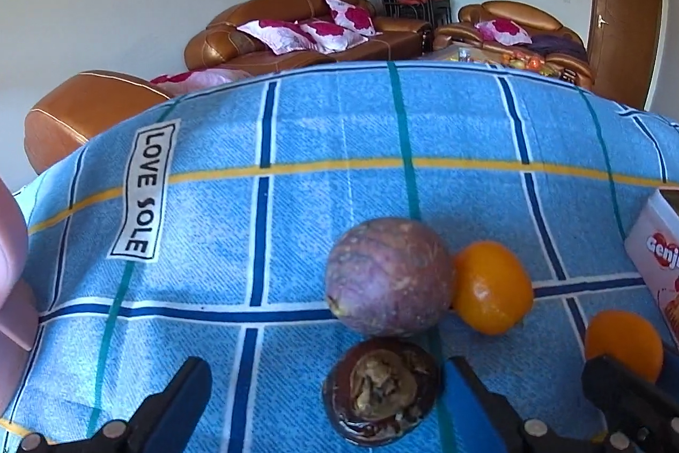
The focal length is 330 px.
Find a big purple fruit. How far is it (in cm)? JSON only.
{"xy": [388, 276], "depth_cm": 9.9}
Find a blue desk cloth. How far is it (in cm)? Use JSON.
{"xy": [334, 131], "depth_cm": 17.4}
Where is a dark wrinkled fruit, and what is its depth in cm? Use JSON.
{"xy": [380, 392], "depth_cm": 9.7}
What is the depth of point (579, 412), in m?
0.10
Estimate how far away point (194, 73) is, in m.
1.01
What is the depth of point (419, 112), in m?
0.17
